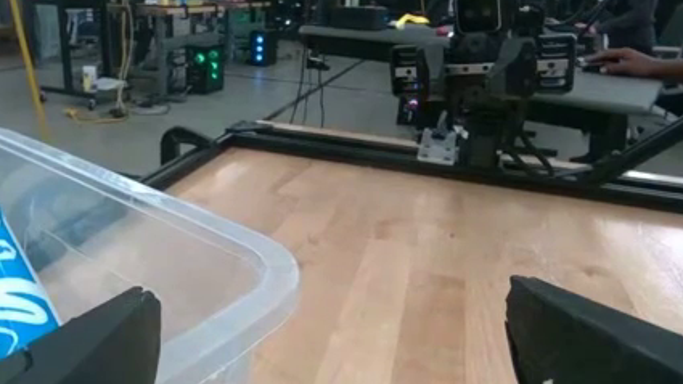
The depth of the spot at column 613, row 177 is 72.3 centimetres.
Seen from the camera, the spot at column 212, row 85 lies further off than the spot at column 452, row 323 by about 476.9 centimetres.
The range from the camera to the spot at column 566, row 122 is 111.9 centimetres.
Looking through the camera, the spot at column 227, row 230 is about 19.4 centimetres away.
